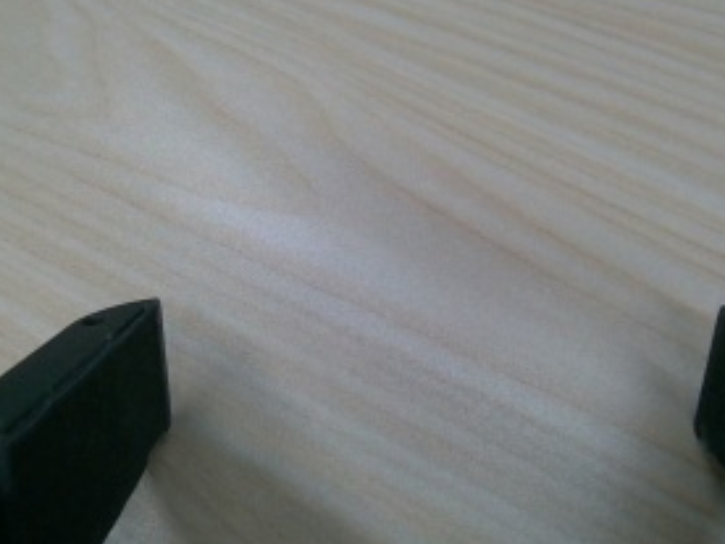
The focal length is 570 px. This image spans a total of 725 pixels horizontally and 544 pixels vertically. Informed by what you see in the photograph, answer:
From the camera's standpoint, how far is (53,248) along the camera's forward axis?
0.116 m

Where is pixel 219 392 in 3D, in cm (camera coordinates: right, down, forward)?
(-2.5, 2.1, 10.1)

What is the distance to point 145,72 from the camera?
13.8cm

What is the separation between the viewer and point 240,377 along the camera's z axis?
0.102 metres

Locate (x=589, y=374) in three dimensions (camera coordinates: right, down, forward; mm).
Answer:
(41, 18, 100)

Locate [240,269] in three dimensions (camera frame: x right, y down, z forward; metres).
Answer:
(-0.024, 0.000, 0.112)

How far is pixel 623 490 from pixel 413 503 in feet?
0.113

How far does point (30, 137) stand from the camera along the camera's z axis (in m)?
0.129

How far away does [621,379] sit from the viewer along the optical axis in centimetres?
10.0

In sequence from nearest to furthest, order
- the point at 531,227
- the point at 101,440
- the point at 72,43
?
the point at 101,440
the point at 531,227
the point at 72,43

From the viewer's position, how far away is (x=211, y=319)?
0.352ft

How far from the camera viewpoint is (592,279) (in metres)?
0.109

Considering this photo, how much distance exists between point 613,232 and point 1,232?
0.409 feet

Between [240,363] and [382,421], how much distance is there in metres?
0.028

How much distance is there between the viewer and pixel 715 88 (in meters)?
0.132

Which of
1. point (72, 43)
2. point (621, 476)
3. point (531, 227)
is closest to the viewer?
point (621, 476)

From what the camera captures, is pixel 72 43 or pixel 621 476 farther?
pixel 72 43

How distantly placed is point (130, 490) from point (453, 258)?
0.225 ft

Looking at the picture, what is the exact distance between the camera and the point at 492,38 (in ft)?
0.463

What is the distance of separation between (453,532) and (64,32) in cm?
14.6

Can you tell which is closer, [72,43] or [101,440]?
[101,440]

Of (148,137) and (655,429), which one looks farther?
(148,137)
